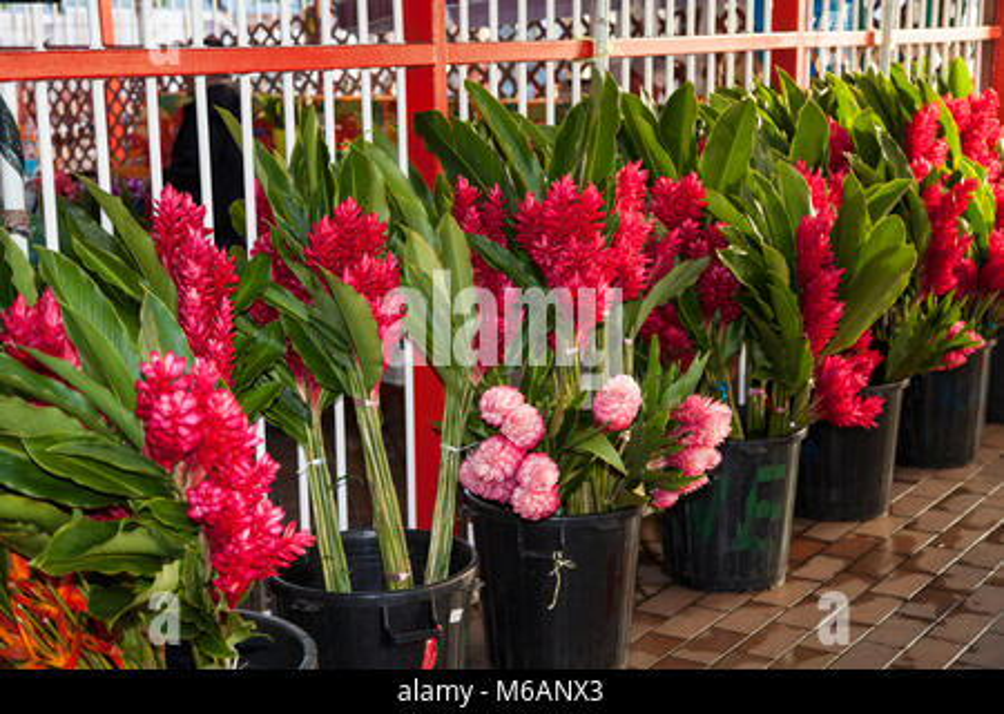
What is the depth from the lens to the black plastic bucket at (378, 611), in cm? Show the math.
Opposite edges: (270, 594), (474, 594)
True size parallel to the image plane ≈ 32.1 cm
Size in the image = 474 − 270 = 204 px
Focal length ≈ 1320 px
Distance = focal length × true size ÷ size in the image = 1320 × 32.1 ÷ 204 = 207.7 cm
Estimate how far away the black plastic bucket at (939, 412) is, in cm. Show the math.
Opposite edges: (973, 354), (960, 467)
True size parallel to the image plane ≈ 33.4 cm
Size in the image = √((973 − 960)² + (467 − 354)²) = 114 px
Distance = focal length × true size ÷ size in the image = 1320 × 33.4 ÷ 114 = 386.7 cm
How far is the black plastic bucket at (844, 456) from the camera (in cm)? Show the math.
Opposite edges: (872, 386), (855, 522)
True size parallel to the image plane ≈ 35.1 cm
Size in the image = √((872 − 855)² + (522 − 386)²) = 137 px
Distance = focal length × true size ÷ size in the image = 1320 × 35.1 ÷ 137 = 338.2 cm
